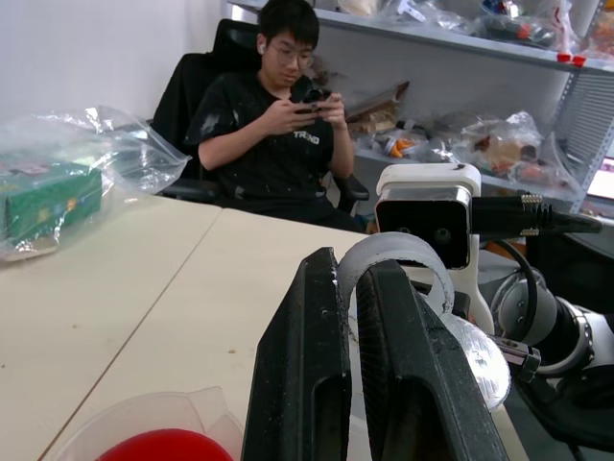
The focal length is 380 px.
> Between the spot at pixel [563, 396] and the spot at pixel [277, 82], how much farther out is the latter?
(A) 73.2 cm
(B) 159.7 cm
(C) 15.4 cm
(D) 33.6 cm
A
> Which is at less depth: the spot at pixel [506, 354] or the spot at pixel [72, 113]?
(A) the spot at pixel [72, 113]
(B) the spot at pixel [506, 354]
B
> What's the depth to the spot at pixel [386, 315]?
(A) 6.8 cm
(B) 13.9 cm
(C) 3.3 cm
A
